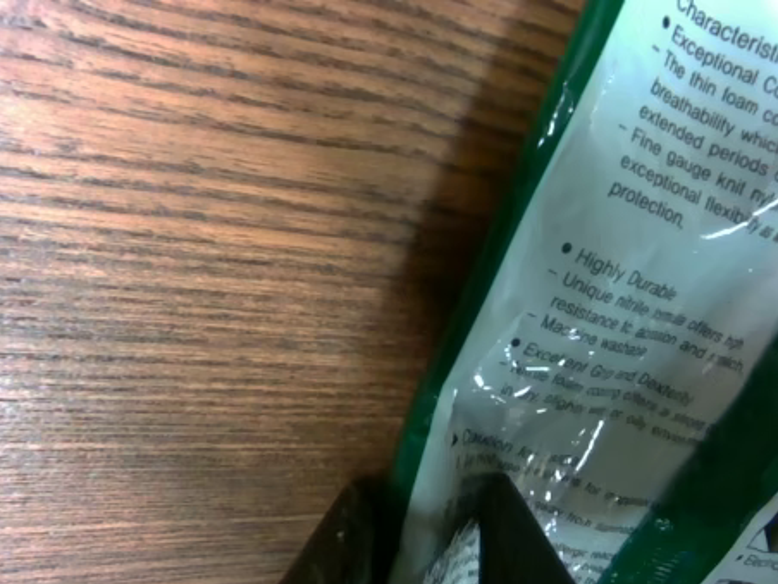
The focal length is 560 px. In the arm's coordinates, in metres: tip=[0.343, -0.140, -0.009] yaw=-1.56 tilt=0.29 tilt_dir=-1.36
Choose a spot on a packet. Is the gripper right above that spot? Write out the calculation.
Packet: at (739, 114)
Where the gripper would land: (422, 509)
Offset right in the image ≈ 0.045 m
Offset up in the image ≈ 0.064 m
Image right, in the arm's axes = (cos(yaw), sin(yaw)) = (cos(-1.56), sin(-1.56)) = (0.011, -1.000)
Image up, in the arm's axes = (-sin(yaw), cos(yaw)) = (1.000, 0.011)
Move = offset right × image right + offset up × image up = 0.045 × (0.011, -1.000) + 0.064 × (1.000, 0.011) = (0.064, -0.044) m
New position = tip + move = (0.343, -0.140) + (0.064, -0.044) = (0.407, -0.184) m
Length of the move = √(0.064² + (-0.044)²) = 0.078 m
Lined up (within 0.02 m)? 0.078 ≥ 0.02, so no
